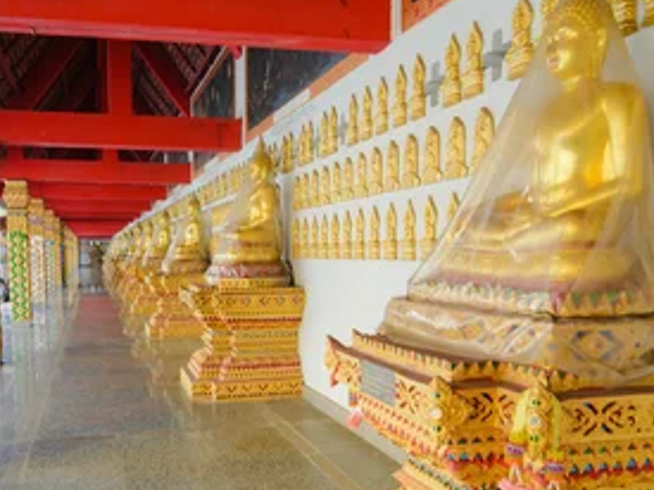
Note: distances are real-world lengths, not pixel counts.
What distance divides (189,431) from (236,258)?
1.83 m

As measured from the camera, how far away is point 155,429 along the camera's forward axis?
4.42 m

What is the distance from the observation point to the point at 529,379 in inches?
66.2

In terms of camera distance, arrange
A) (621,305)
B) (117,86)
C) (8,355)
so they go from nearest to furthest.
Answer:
(621,305) < (8,355) < (117,86)

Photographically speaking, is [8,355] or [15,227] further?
[15,227]

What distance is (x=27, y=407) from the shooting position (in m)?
4.98

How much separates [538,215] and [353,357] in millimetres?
772

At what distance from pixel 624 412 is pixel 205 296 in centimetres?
416

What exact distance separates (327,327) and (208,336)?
4.71ft

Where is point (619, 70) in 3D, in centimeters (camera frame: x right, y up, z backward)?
(93, 55, -218)

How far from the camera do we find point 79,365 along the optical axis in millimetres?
6973

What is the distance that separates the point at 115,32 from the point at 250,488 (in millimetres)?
2706

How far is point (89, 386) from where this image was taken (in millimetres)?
5829

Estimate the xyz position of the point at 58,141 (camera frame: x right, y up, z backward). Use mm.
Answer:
(-3176, 1196, -7115)

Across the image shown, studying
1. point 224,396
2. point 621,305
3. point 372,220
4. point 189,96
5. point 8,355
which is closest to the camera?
point 621,305

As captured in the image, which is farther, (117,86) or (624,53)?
(117,86)

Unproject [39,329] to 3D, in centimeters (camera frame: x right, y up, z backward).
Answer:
(-502, -148, -1020)

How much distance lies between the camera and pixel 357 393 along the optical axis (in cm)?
222

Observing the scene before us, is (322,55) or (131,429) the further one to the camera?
(322,55)

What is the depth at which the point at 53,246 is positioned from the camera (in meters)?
18.4

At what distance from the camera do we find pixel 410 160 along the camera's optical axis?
12.7 ft

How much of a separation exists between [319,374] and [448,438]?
12.0 feet

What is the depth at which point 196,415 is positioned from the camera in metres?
4.86
